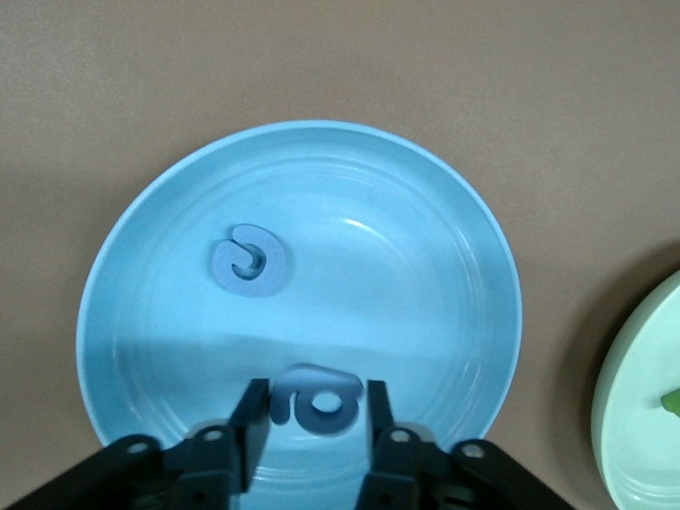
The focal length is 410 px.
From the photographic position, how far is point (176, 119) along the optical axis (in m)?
0.176

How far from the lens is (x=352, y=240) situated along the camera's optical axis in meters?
0.195

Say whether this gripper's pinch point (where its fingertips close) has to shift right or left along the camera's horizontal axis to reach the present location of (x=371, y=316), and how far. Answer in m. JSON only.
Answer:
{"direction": "right", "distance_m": 0.024}

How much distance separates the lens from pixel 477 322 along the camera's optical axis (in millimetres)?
209

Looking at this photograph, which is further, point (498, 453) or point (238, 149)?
point (238, 149)

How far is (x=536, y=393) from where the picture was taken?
0.244 metres

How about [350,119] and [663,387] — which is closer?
[350,119]

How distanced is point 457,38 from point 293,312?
0.151 metres

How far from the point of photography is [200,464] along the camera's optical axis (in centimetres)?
10.0

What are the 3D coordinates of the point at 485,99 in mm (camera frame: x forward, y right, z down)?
(202, 70, -79)

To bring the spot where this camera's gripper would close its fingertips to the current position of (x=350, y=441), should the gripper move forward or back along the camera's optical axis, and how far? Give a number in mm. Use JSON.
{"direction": "forward", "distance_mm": 53}

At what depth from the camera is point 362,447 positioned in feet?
0.719

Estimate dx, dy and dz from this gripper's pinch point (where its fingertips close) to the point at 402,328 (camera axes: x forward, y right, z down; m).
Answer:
(0.045, 0.040, -0.027)

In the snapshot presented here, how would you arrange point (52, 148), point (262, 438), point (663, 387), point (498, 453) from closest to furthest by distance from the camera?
point (498, 453) → point (262, 438) → point (52, 148) → point (663, 387)

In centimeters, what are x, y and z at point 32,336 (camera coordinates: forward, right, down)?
(18.1, -13.8, 3.4)

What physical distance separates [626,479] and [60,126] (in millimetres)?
362

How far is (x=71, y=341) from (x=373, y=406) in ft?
0.466

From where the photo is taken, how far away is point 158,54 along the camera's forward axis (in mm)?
170

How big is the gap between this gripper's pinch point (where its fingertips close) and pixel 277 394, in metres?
0.025

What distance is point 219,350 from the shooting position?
19.3cm

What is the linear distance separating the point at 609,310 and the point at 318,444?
7.30 inches

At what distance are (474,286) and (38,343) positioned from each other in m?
0.204

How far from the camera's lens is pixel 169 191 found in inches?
6.26

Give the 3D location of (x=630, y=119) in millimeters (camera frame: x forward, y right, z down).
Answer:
(220, 155, -76)

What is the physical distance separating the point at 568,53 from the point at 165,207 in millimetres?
207

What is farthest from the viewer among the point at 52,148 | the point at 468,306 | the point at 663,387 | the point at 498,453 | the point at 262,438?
the point at 663,387
